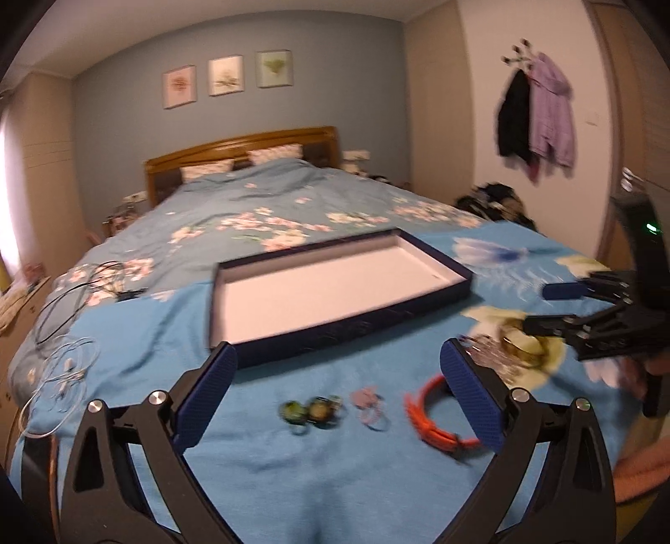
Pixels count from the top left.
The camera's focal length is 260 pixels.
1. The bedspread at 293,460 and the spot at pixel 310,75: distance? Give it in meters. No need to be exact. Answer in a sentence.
The bedspread at 293,460 and the spot at pixel 310,75 sit about 2.6 m from each other.
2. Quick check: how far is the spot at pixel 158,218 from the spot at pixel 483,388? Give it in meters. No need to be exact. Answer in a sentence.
A string stretched from the spot at pixel 158,218 to the spot at pixel 483,388 would measure 1.5 m.
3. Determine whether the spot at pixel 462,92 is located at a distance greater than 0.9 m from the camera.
yes
